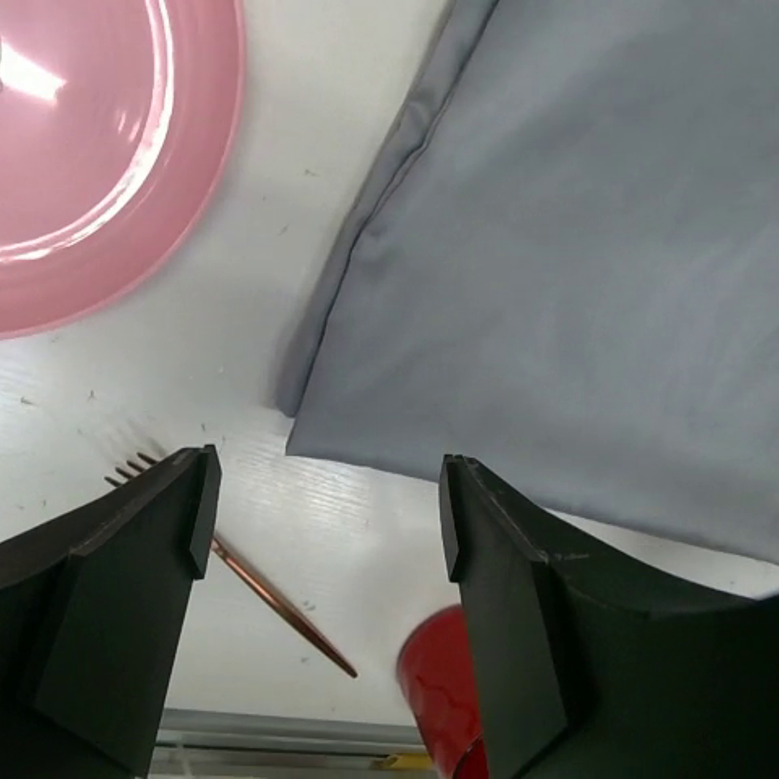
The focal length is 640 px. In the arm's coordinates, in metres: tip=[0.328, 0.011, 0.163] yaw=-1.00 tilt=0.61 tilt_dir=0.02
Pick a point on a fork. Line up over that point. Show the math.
Fork: pixel (270, 594)
Going straight down, the gripper lands at: (220, 316)
Error right in the image ≈ 0.016 m
Error up in the image ≈ -0.158 m
Image right, in the arm's axes = (cos(yaw), sin(yaw)) = (cos(-1.00), sin(-1.00)) = (0.540, -0.841)
Image up, in the arm's axes = (-sin(yaw), cos(yaw)) = (0.841, 0.540)
Move = error right · image right + error up · image up = 0.016 · (0.540, -0.841) + (-0.158) · (0.841, 0.540) = (-0.124, -0.099) m
Goal = tip + move = (0.328, 0.011) + (-0.124, -0.099) = (0.204, -0.088) m
Distance to move = √((-0.124)² + (-0.099)²) = 0.159 m
Lined up before the move (within 0.02 m)? 0.159 ≥ 0.02, so no
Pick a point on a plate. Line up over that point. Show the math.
Plate: pixel (10, 146)
Going straight down, the gripper lands at: (220, 316)
Error right in the image ≈ -0.072 m
Error up in the image ≈ 0.070 m
Image right, in the arm's axes = (cos(yaw), sin(yaw)) = (cos(-1.00), sin(-1.00)) = (0.540, -0.841)
Image up, in the arm's axes = (-sin(yaw), cos(yaw)) = (0.841, 0.540)
Move = error right · image right + error up · image up = -0.072 · (0.540, -0.841) + 0.070 · (0.841, 0.540) = (0.020, 0.098) m
Goal = tip + move = (0.328, 0.011) + (0.020, 0.098) = (0.348, 0.109) m
Distance to move = √(0.020² + 0.098²) = 0.100 m
Lined up before the move (within 0.02 m)? 0.100 ≥ 0.02, so no
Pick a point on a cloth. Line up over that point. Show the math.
Cloth: pixel (611, 260)
Going straight down, the gripper lands at: (220, 316)
Error right in the image ≈ 0.204 m
Error up in the image ≈ 0.015 m
Image right, in the arm's axes = (cos(yaw), sin(yaw)) = (cos(-1.00), sin(-1.00)) = (0.540, -0.841)
Image up, in the arm's axes = (-sin(yaw), cos(yaw)) = (0.841, 0.540)
Move = error right · image right + error up · image up = 0.204 · (0.540, -0.841) + 0.015 · (0.841, 0.540) = (0.123, -0.163) m
Goal = tip + move = (0.328, 0.011) + (0.123, -0.163) = (0.451, -0.152) m
Distance to move = √(0.123² + (-0.163)²) = 0.204 m
Lined up before the move (within 0.02 m)? 0.204 ≥ 0.02, so no
